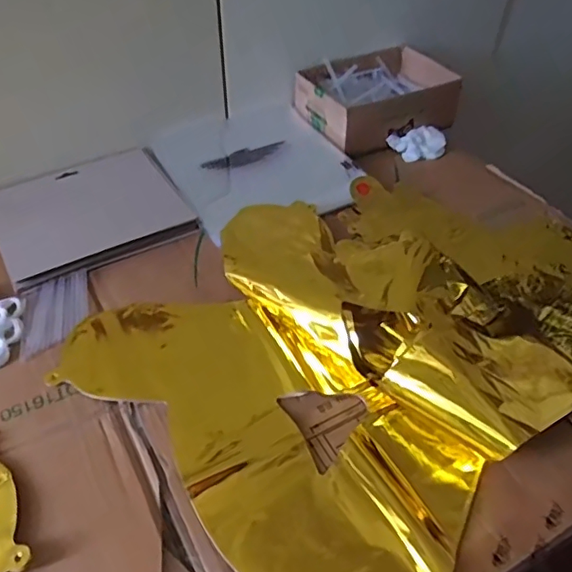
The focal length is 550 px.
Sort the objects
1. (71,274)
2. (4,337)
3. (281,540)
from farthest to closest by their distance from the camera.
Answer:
(71,274)
(4,337)
(281,540)

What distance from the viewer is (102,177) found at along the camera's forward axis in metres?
0.676

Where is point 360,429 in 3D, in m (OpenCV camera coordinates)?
(0.059, 0.114, 0.433)

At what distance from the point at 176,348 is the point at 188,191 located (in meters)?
0.297

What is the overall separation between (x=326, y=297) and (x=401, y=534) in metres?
0.193

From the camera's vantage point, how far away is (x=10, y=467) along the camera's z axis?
0.403 m

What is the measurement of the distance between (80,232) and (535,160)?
48.01 inches

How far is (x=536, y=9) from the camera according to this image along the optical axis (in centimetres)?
137.5

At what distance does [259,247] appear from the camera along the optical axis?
0.540 meters

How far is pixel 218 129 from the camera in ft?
2.439

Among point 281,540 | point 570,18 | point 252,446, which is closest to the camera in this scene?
point 281,540

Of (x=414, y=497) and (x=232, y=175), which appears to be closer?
(x=414, y=497)

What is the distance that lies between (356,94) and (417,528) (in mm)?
567

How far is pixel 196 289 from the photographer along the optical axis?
553 millimetres

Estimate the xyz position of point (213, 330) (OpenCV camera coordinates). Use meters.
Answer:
(-0.067, 0.041, 0.497)

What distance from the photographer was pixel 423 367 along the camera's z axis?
1.355 feet

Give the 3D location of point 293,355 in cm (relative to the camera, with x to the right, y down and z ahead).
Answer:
(0.7, 6.1, 48.0)

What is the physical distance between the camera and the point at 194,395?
0.455 metres

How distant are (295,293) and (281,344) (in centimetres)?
4.9

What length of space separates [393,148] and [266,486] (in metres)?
0.486

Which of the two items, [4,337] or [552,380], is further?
[4,337]

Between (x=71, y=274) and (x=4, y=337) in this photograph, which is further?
(x=71, y=274)

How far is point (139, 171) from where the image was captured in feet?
2.244
